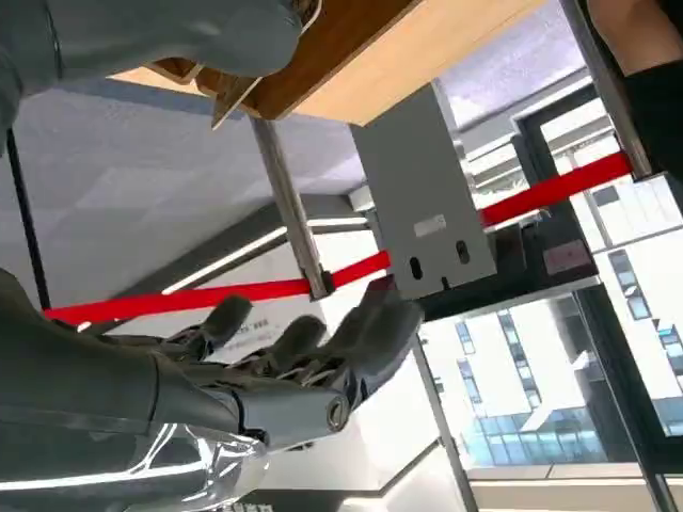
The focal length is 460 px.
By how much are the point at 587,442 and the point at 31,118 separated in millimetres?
4041

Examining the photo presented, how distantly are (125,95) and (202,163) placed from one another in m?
0.76

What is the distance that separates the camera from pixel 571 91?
2989 millimetres

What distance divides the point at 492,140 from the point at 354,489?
255.0cm

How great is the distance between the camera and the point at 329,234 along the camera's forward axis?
3.62m

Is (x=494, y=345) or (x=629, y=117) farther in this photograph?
(x=494, y=345)

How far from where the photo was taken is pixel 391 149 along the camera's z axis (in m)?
1.05

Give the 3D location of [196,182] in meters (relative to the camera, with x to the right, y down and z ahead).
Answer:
(-0.836, -0.421, 2.604)

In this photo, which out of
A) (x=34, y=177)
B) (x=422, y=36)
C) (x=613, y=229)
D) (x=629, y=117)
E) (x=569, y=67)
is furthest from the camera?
(x=613, y=229)

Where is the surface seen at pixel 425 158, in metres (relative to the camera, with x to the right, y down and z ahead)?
(0.176, -0.208, 1.006)

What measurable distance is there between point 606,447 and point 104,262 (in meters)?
4.01

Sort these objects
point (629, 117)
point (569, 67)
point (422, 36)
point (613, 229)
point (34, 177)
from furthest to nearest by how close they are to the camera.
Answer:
point (613, 229), point (569, 67), point (34, 177), point (629, 117), point (422, 36)

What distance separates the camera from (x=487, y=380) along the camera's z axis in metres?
3.96

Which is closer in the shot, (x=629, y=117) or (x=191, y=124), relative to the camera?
(x=629, y=117)

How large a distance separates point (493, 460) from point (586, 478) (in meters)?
0.67

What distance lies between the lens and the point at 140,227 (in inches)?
118.30

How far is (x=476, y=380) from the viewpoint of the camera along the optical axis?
400.6cm

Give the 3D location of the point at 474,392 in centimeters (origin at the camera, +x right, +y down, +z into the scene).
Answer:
(111.7, 115.9, 401.3)

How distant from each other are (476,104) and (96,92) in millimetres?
2155

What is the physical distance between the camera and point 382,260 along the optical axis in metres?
1.29

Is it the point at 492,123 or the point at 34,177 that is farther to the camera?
the point at 492,123

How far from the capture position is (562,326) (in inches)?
142.61

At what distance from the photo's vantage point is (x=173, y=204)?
2794 mm
